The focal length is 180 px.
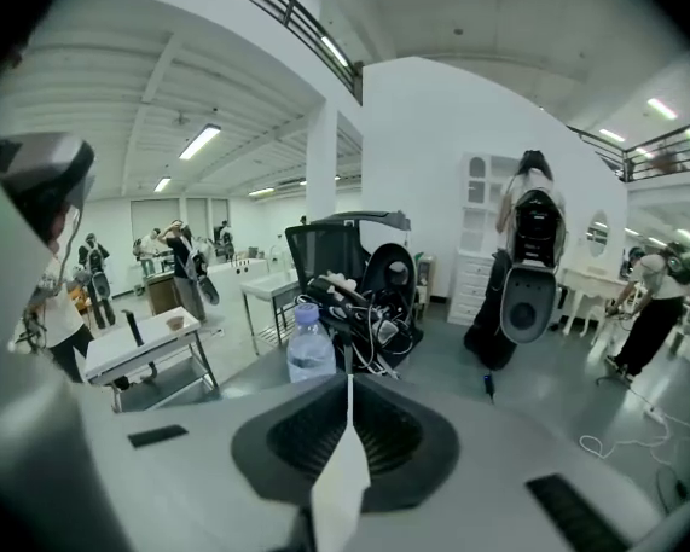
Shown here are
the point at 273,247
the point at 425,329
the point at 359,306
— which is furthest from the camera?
the point at 273,247

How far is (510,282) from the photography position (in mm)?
830

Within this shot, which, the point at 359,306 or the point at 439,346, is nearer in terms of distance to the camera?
the point at 359,306

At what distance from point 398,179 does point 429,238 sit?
87.2 cm

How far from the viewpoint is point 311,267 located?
34.89 inches

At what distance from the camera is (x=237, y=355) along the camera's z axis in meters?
1.56

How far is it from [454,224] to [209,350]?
3.13 metres

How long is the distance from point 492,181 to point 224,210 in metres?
6.43

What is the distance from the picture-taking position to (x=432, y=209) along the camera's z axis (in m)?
2.04

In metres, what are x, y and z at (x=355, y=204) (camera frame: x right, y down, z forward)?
(0.273, -1.837, 4.512)

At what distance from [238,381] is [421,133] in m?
3.22

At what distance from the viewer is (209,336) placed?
1858 millimetres

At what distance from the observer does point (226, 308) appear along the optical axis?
2.67m

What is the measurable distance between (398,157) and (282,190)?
3.88m

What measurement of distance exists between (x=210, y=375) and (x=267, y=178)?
16.180 feet

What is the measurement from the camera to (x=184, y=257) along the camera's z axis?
1.86 meters

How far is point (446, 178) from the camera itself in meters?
1.86

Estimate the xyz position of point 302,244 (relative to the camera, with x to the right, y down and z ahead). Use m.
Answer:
(-0.210, -0.157, 0.888)

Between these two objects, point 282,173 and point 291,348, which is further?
point 282,173

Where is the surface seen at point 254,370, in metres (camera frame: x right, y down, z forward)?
(-0.733, 0.750, 1.270)

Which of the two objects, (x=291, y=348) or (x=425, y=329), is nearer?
(x=291, y=348)

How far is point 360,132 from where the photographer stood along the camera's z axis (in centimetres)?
217.6

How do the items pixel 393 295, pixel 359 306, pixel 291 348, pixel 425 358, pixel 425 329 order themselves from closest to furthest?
1. pixel 291 348
2. pixel 359 306
3. pixel 393 295
4. pixel 425 358
5. pixel 425 329
